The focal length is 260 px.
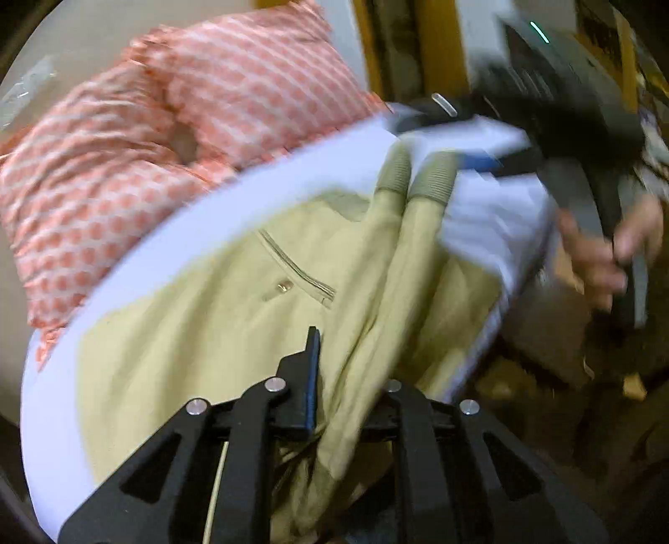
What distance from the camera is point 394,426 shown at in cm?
6.6

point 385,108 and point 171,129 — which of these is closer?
point 171,129

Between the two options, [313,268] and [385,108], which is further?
[385,108]

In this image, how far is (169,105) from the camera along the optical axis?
363 mm

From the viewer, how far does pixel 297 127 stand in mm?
423

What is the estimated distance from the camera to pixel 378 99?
56.0cm

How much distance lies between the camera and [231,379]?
0.472ft

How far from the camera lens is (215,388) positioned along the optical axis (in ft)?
0.459

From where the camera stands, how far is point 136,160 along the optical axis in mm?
332

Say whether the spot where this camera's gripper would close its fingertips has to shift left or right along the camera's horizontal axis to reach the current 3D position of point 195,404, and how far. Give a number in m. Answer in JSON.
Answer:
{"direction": "left", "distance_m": 0.044}

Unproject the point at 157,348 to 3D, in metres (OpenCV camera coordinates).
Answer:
(-0.133, 0.056, 0.154)

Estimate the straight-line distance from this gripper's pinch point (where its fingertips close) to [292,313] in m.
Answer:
0.050

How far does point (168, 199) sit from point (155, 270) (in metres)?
0.146

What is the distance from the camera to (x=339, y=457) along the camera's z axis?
2.76 inches

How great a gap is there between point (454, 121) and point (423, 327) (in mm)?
124

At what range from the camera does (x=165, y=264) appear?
27.9 centimetres

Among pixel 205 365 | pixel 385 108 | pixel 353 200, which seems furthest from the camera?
pixel 385 108

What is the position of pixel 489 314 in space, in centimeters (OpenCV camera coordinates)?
(10.1, 2.7, 14.4)

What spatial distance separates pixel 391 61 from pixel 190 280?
1.554 m

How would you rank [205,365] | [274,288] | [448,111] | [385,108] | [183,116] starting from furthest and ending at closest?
[385,108]
[183,116]
[274,288]
[205,365]
[448,111]

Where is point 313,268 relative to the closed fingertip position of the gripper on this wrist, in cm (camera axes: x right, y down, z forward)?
(-1.5, -3.9, 6.2)

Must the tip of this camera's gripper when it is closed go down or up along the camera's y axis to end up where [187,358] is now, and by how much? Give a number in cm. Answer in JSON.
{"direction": "down", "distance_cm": 2.5}

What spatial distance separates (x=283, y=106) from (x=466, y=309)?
44.2 cm

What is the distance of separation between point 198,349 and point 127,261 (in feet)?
0.939

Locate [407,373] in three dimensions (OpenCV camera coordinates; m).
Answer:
(0.041, 0.056, 0.132)

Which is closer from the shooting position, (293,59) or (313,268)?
(313,268)

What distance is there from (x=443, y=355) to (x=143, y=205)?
445 mm
